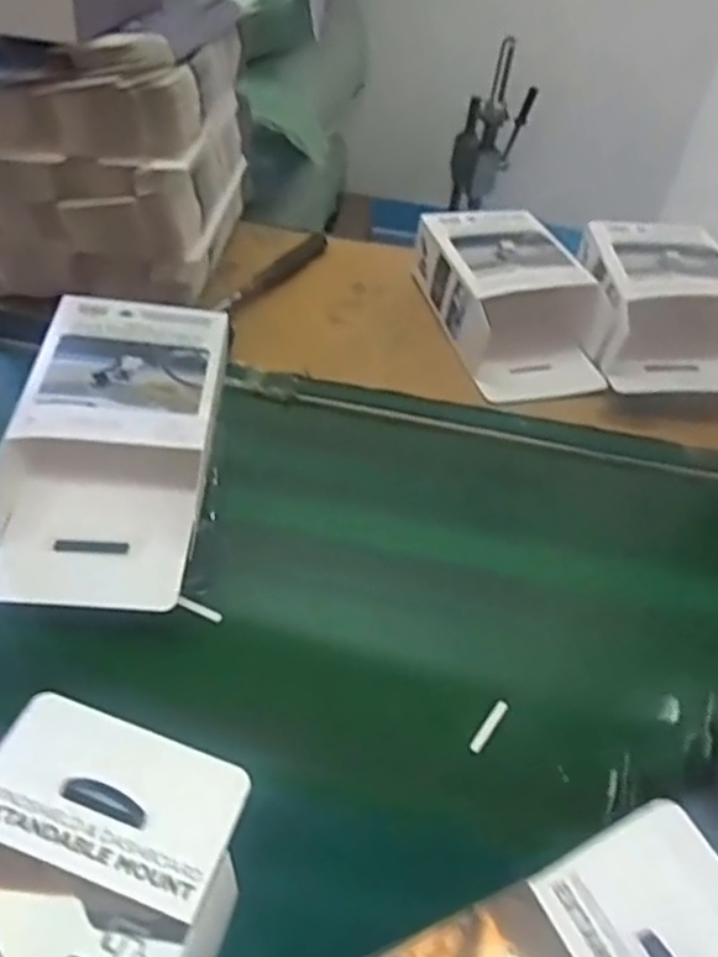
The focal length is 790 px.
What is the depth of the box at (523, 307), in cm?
84.4
